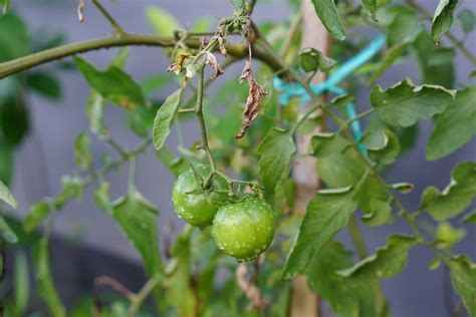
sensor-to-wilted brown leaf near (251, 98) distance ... 56.9 cm
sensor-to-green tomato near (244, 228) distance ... 59.3 cm
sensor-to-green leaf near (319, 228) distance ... 68.6 cm
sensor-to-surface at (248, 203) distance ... 60.4 cm
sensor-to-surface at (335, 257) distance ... 81.4 cm
